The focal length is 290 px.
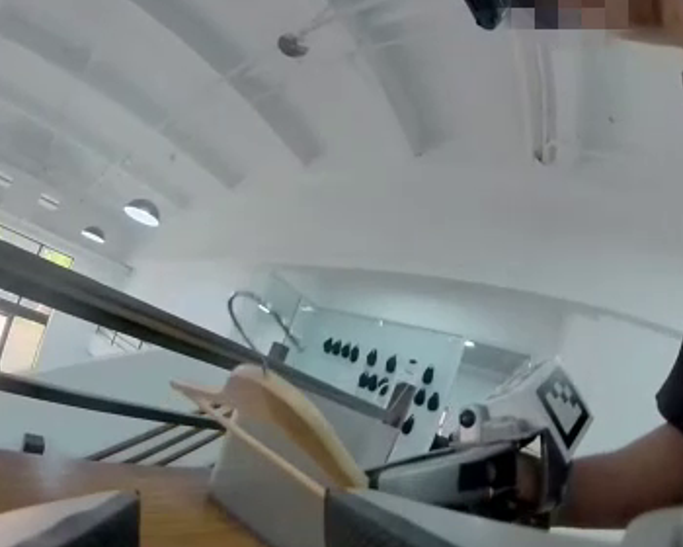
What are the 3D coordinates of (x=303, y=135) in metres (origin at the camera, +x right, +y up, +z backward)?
(-0.381, 1.696, -3.634)

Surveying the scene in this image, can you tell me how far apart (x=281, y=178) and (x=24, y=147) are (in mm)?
4667

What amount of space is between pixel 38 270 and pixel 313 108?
3393mm

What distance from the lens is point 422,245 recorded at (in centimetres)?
270.3

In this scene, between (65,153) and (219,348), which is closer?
(219,348)

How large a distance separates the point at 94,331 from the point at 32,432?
17.725ft

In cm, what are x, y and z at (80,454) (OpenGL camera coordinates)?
(-169.9, -119.0, -118.1)

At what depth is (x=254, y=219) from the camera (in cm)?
398.8

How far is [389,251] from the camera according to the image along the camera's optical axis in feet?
9.243

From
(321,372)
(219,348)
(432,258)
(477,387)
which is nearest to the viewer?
(219,348)

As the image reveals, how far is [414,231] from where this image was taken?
2803mm

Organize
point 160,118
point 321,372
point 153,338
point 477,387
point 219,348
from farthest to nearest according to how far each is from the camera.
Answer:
point 477,387 → point 321,372 → point 160,118 → point 219,348 → point 153,338

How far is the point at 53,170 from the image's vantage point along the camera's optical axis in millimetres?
3761

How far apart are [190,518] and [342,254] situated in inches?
110.27

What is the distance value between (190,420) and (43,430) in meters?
1.664

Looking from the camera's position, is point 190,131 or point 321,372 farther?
point 321,372

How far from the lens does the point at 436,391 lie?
3.834 meters

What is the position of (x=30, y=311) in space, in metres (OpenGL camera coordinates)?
(-6.831, -0.445, -4.128)

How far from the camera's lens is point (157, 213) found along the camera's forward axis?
10.948ft

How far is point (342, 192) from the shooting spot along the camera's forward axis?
11.350 ft

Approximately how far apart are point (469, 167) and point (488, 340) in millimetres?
2125

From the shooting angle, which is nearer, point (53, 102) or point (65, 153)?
point (53, 102)

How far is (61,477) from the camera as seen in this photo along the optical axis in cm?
20.0
